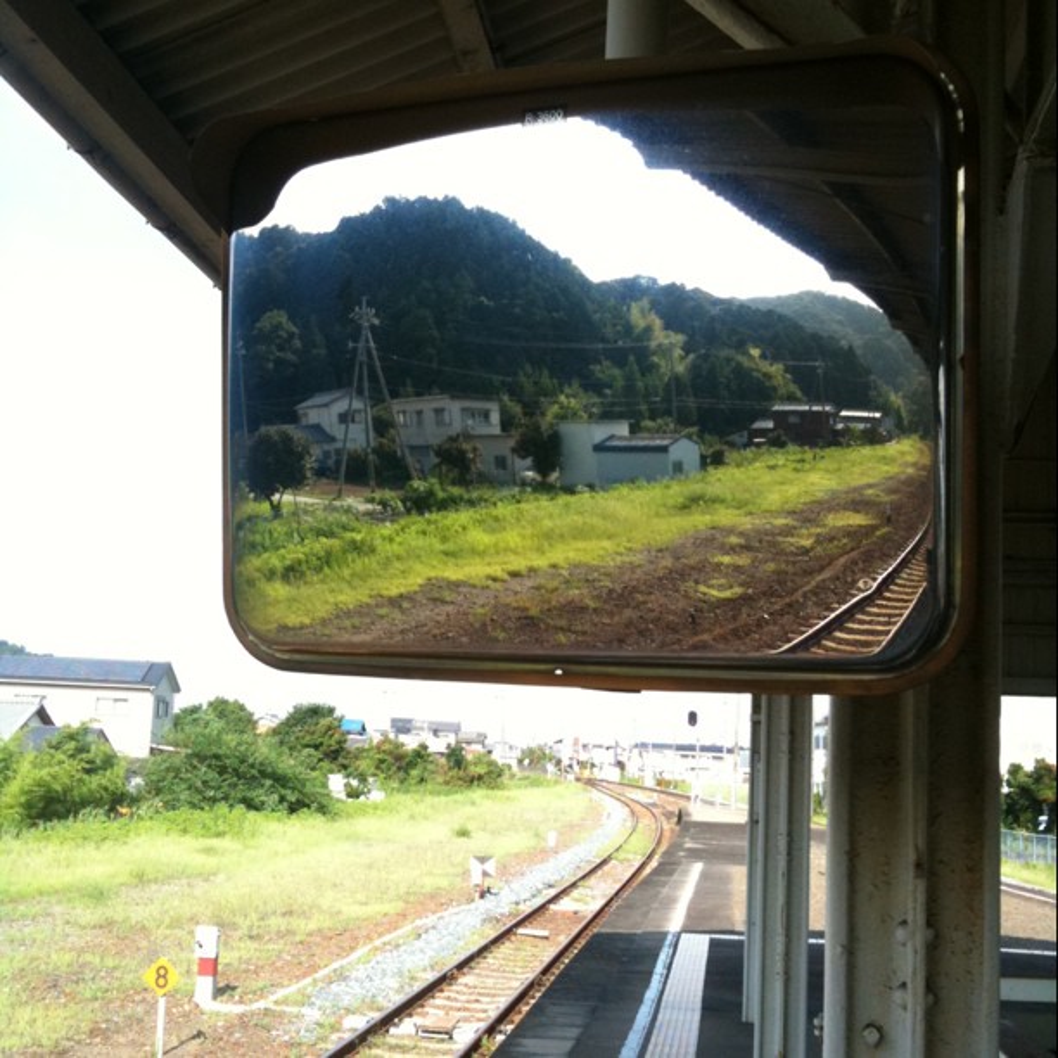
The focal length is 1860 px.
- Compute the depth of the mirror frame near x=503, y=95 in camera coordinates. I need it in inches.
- About 69.2 in from the camera.
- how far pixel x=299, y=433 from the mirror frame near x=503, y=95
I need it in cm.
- roughly 39.2 cm
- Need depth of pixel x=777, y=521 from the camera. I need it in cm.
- It's about 166.0 cm away.
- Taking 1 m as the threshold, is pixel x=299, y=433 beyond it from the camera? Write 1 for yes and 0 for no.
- 1
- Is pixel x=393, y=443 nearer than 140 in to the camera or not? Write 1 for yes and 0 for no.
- 1
